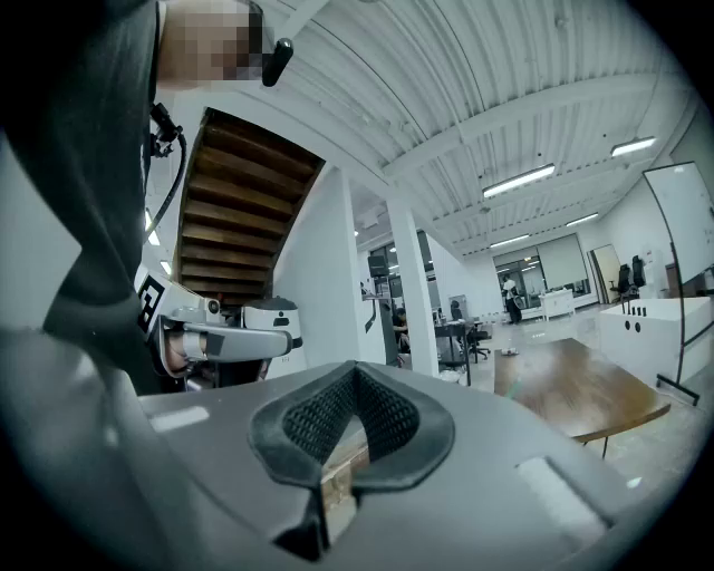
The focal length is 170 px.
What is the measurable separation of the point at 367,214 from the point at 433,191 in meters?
4.892

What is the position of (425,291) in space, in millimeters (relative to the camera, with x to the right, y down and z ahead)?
(791, 160, 1885)

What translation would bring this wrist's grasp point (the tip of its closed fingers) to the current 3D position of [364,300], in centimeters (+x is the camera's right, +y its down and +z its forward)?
(7.4, 18.9, 168.2)

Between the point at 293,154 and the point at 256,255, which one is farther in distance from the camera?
the point at 256,255

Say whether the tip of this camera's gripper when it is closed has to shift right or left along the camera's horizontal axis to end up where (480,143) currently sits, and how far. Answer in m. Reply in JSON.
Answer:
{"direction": "right", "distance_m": 1.506}

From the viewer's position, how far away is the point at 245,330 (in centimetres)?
13.0

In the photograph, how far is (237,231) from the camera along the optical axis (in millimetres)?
1725

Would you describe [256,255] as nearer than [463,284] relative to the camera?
Yes

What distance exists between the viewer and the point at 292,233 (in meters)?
2.231

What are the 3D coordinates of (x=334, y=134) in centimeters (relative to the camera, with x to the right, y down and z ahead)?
(-22.3, -134.5, 128.6)

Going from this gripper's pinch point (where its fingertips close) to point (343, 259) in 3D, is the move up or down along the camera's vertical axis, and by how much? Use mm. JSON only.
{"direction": "up", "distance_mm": 217}

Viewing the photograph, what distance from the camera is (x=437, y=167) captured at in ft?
6.362

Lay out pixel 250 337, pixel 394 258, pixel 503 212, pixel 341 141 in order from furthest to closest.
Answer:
pixel 394 258, pixel 503 212, pixel 341 141, pixel 250 337

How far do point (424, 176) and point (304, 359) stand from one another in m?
2.804

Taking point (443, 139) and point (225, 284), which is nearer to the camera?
point (443, 139)

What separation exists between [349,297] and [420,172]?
1977 mm

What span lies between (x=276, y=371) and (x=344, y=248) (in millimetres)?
1268

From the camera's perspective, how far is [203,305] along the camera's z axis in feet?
0.537

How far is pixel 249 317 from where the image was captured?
1410 millimetres

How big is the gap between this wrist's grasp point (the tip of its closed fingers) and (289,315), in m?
1.659

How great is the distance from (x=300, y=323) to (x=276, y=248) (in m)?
1.046

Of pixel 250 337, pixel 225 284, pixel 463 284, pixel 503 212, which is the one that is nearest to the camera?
pixel 250 337

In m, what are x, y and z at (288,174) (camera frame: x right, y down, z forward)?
(-0.760, -1.132, 1.596)

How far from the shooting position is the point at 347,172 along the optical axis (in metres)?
1.652

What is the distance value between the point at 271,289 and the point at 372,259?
1.728 meters

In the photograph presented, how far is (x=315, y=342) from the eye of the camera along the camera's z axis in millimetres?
1643

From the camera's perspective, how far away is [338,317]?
1.427m
